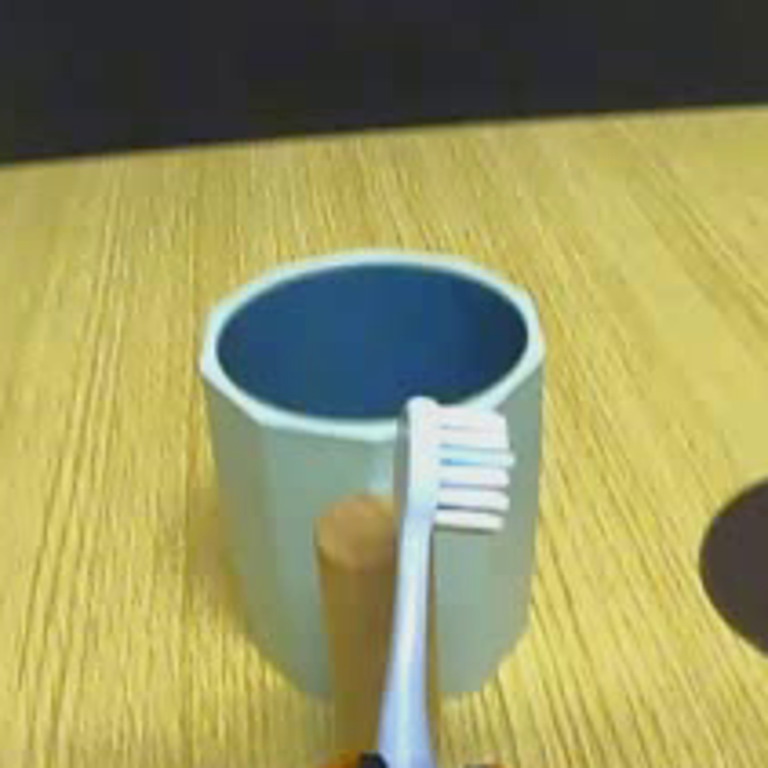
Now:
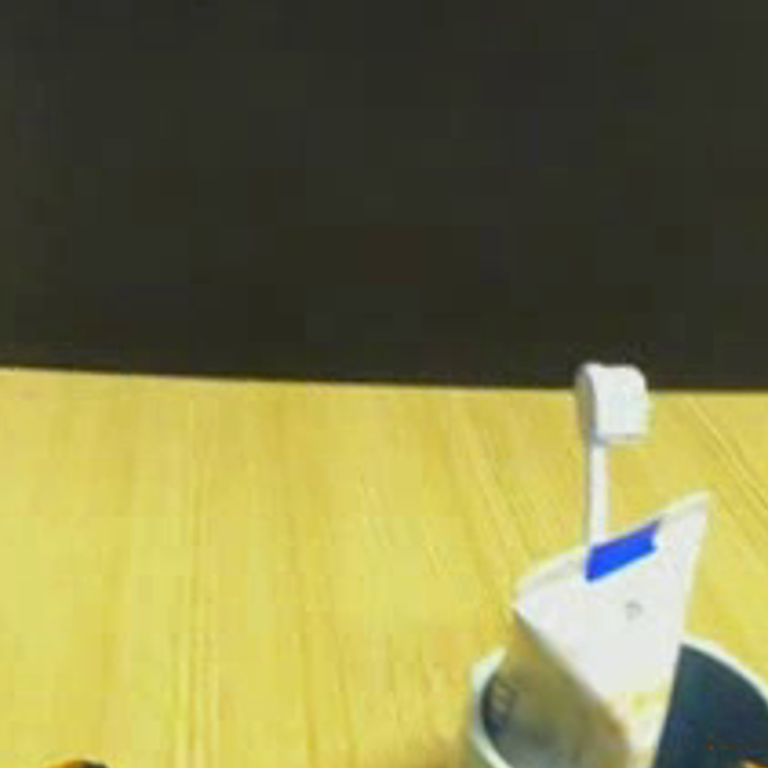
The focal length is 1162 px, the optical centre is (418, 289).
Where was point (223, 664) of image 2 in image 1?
[122, 392]
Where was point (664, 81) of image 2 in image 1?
out of view
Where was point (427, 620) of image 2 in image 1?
hidden
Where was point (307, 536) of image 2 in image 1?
[214, 279]
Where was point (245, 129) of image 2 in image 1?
out of view
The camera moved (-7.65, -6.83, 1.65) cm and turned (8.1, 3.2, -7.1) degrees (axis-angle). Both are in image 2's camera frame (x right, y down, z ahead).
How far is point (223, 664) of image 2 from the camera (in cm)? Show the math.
Match in image 1: (122, 392)
Lens distortion: too large to triangulate
Depth ≈ 41.1 cm
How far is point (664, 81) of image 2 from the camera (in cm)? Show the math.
Match in image 1: out of view, so can't triangulate
Depth ≈ 53.5 cm
